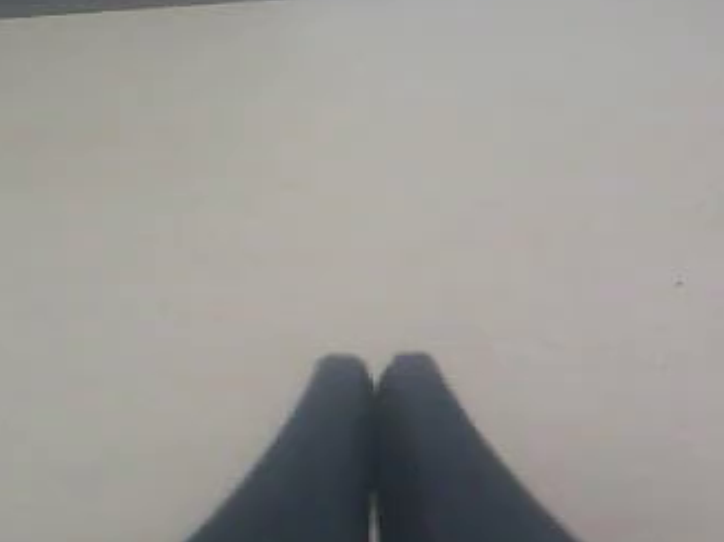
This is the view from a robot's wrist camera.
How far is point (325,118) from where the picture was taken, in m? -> About 0.550 meters
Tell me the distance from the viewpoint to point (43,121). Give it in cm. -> About 58.1 centimeters
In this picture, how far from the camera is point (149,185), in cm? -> About 51.5 centimeters
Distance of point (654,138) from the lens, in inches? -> About 19.7 inches
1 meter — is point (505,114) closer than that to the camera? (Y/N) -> Y
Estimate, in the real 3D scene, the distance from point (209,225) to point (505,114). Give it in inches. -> About 6.2 inches
